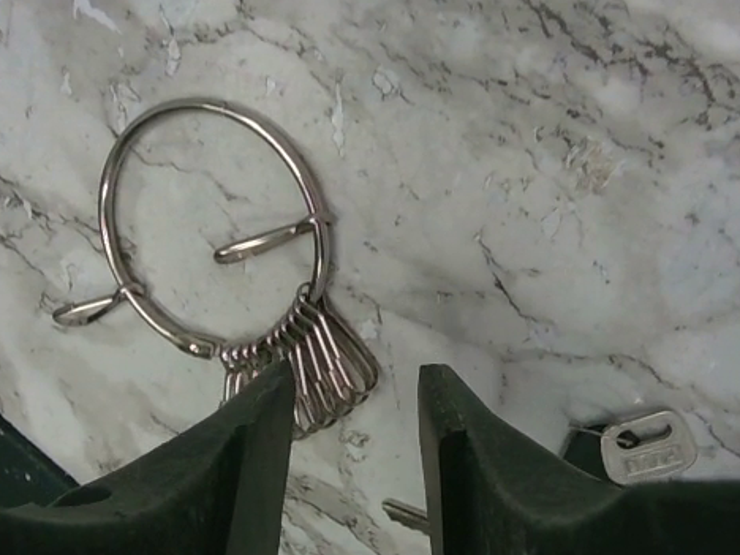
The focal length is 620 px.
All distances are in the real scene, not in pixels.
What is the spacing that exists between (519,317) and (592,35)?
75 millimetres

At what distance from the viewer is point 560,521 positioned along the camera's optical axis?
0.041 meters

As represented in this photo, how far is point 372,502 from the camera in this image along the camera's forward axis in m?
0.214

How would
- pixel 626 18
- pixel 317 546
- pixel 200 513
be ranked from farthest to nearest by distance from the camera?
pixel 317 546
pixel 626 18
pixel 200 513

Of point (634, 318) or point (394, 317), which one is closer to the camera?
point (634, 318)

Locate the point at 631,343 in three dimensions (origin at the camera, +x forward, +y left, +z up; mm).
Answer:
(167, -71, -18)

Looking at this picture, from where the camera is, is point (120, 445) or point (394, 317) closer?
point (394, 317)

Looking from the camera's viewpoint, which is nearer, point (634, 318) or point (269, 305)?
point (634, 318)

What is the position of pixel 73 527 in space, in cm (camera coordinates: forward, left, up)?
(4.3, 2.1, -1.8)

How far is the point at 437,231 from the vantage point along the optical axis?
176mm

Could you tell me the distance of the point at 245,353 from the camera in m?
0.209

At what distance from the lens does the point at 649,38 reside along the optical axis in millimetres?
144

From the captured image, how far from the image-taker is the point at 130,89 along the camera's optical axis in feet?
0.643

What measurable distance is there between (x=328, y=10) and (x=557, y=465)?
13.4 cm

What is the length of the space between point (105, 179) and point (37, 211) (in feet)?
0.122

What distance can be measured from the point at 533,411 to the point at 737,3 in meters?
0.115

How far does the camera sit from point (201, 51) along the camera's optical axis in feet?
0.603

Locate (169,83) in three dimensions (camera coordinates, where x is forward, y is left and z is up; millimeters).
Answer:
(191, 61, 59)

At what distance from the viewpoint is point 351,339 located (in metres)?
0.195

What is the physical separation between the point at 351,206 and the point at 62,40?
108 millimetres

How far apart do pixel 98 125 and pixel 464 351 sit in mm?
138

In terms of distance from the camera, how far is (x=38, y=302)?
23.9cm

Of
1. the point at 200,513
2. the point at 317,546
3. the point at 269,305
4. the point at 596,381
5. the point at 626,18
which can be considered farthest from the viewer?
the point at 317,546
